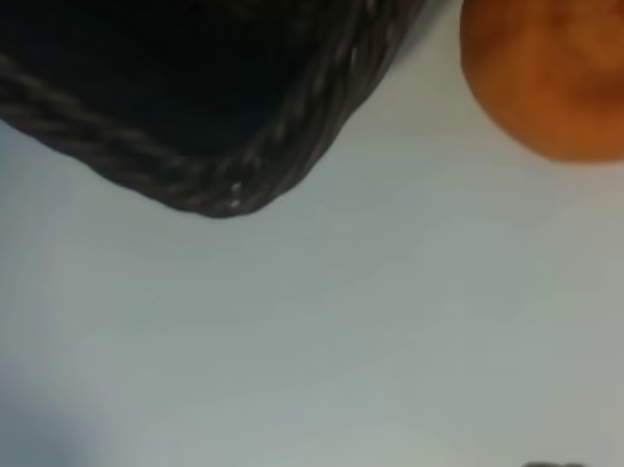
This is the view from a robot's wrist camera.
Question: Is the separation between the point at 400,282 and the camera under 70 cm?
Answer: Yes.

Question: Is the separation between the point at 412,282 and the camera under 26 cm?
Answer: No.

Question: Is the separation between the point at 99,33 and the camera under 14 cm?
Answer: No.

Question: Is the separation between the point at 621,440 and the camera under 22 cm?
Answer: No.

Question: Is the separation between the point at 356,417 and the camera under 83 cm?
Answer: Yes.

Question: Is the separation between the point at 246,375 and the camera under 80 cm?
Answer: Yes.

